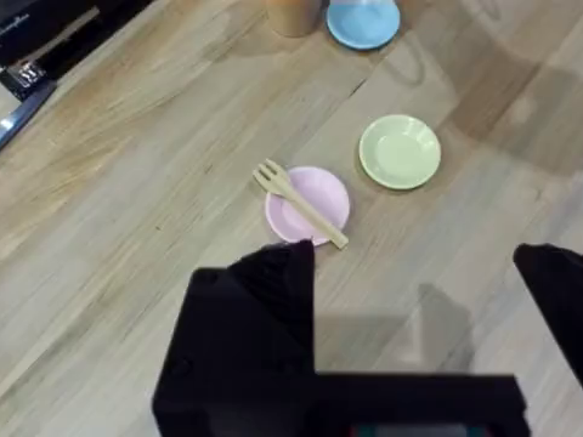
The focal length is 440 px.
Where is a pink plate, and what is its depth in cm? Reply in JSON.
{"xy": [317, 183], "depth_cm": 42.5}
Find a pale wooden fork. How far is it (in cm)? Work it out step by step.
Position in the image: (272, 176)
Endpoints: (259, 165), (343, 248)
Size in the image = sqrt((343 - 259)^2 + (248 - 165)^2) = 118 px
Actual size ≈ 11.3 cm
Distance from the camera = focal length * actual size / size in the image = 440 * 11.3 / 118 = 42.1 cm
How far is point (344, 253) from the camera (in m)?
0.413
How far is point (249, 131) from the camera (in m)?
0.448
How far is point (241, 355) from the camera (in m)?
0.108
